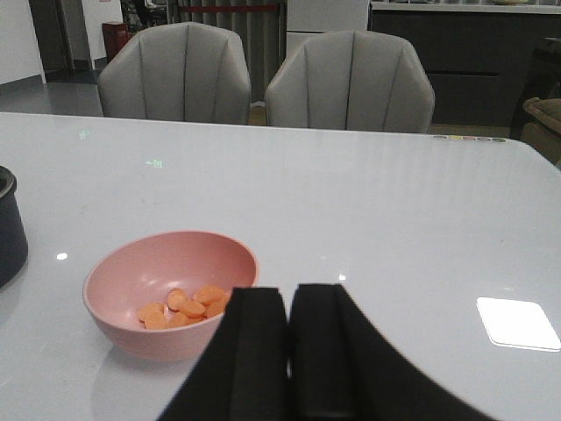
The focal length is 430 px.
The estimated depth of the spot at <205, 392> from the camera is 8 centimetres.
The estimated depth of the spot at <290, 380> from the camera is 9 centimetres.
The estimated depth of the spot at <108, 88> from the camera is 134 centimetres.
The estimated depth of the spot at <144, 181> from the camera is 66 centimetres.
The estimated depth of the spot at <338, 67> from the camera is 134 centimetres.
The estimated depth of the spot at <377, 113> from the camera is 132 centimetres.
